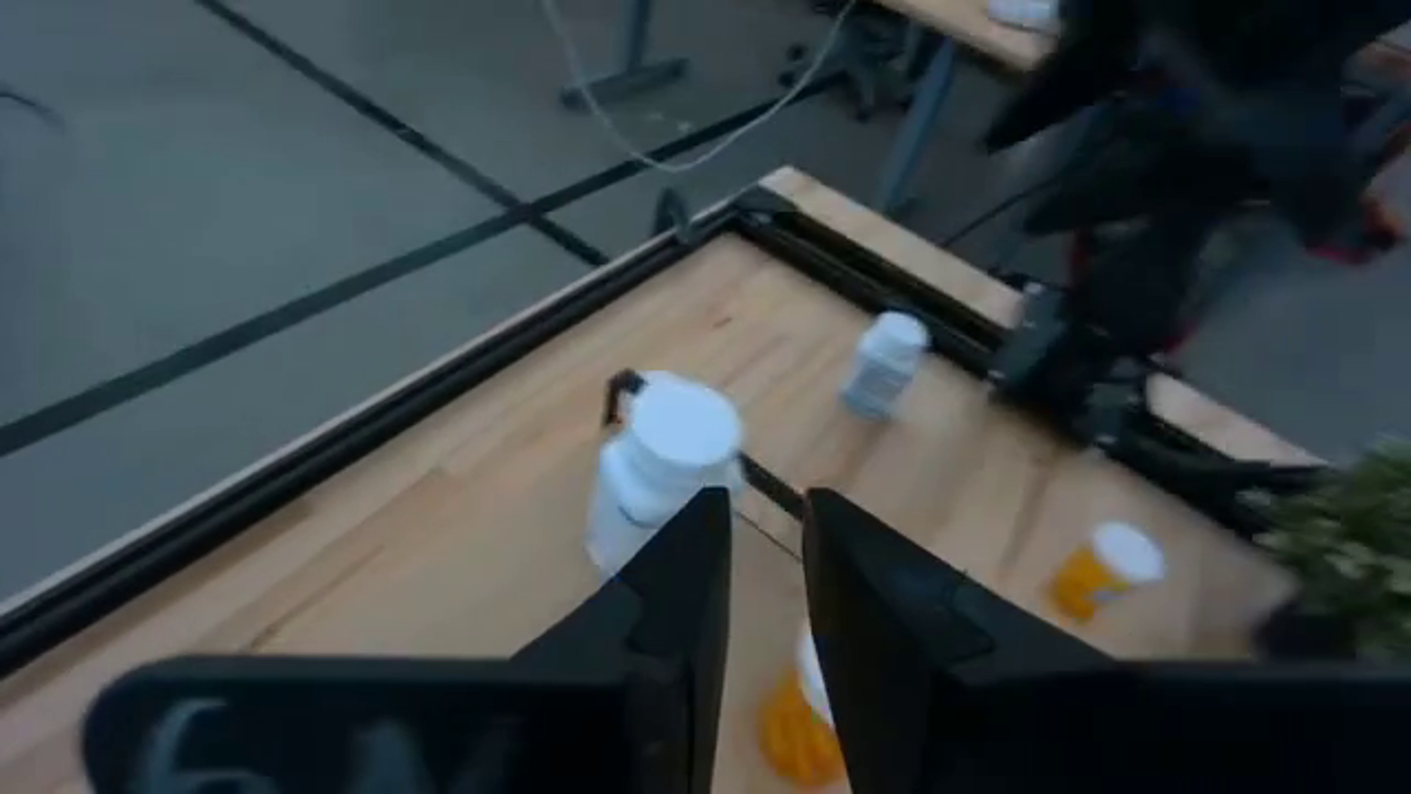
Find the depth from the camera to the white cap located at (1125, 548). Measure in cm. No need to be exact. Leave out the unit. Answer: 48
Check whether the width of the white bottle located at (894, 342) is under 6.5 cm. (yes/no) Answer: yes
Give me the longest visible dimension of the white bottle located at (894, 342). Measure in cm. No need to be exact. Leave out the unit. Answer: 9
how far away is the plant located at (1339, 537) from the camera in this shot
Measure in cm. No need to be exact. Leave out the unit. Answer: 43
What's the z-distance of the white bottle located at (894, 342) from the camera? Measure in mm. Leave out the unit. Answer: 569
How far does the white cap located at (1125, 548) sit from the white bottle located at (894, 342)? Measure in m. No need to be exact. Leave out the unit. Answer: 0.22
